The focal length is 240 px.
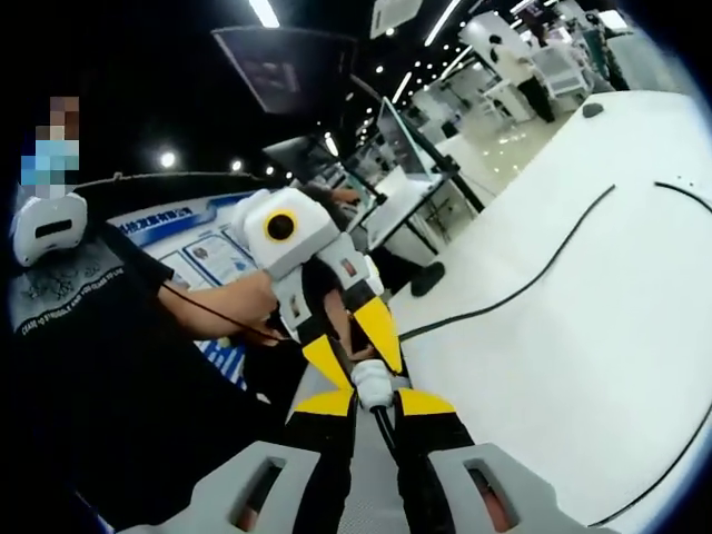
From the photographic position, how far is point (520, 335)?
0.266m

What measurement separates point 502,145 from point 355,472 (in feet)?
13.587

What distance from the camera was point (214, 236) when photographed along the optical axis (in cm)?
206.9

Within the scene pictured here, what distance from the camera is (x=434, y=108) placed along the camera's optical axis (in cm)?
425.4

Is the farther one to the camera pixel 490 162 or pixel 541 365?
pixel 490 162

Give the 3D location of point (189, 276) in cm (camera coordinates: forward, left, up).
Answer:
(150.4, 142.7, 0.4)

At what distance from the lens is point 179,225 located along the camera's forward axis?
1677mm

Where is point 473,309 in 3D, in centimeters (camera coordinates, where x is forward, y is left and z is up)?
(37.5, -18.4, -5.7)

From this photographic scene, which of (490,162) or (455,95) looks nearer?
(490,162)

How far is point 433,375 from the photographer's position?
1.122 feet

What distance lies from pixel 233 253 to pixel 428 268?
2.279m

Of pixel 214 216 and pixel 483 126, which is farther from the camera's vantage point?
pixel 483 126

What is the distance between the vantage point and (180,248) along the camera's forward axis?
1.566m

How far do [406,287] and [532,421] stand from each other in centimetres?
47.4

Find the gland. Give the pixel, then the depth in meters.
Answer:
(373, 384), 0.115 meters

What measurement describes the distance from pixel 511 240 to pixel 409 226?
4.813 feet

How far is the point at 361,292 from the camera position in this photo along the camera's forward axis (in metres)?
0.179

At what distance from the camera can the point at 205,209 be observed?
2.159 metres

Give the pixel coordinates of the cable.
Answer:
(386,425)
